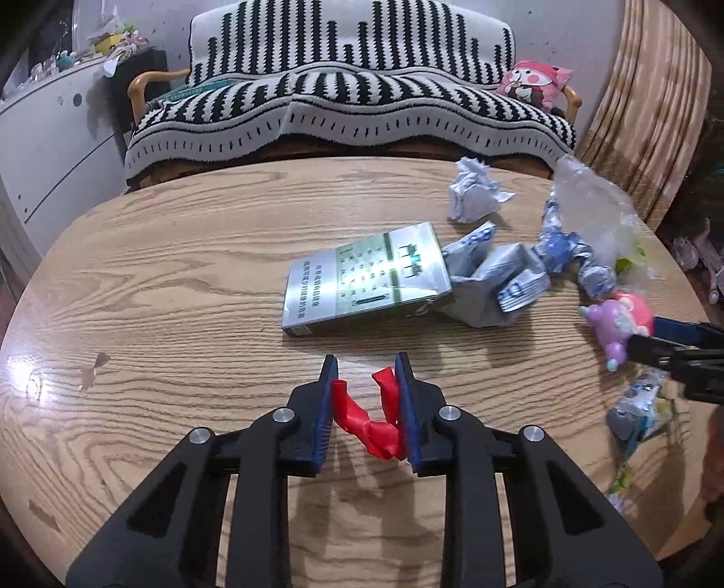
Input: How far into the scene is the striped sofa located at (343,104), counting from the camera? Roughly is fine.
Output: That's 0.63 meters.
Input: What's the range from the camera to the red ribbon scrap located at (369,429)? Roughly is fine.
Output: 0.09 meters, roughly.
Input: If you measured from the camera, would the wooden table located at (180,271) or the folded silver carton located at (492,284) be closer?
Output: I'd say the folded silver carton.
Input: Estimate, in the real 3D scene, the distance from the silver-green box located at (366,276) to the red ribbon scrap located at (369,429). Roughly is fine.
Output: approx 0.09 meters
